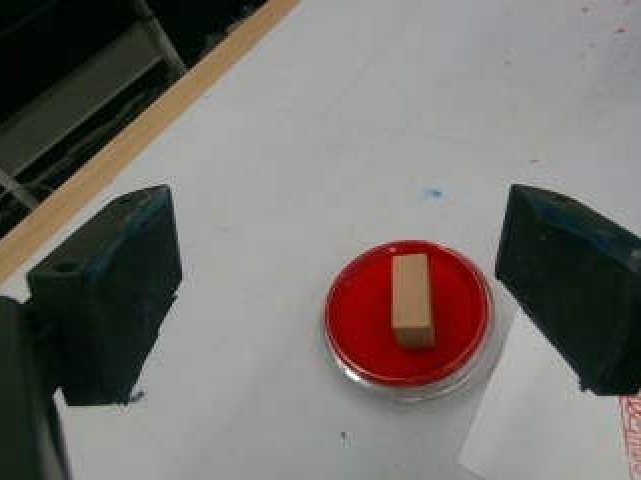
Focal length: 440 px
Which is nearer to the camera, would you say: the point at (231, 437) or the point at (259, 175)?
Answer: the point at (231, 437)
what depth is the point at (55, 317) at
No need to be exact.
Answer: ~3in
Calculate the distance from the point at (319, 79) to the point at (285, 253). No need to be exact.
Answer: ~7in
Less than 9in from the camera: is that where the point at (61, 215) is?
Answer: no
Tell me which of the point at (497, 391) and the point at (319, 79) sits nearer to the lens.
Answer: the point at (497, 391)
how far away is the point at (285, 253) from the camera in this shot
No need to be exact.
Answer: ~10in
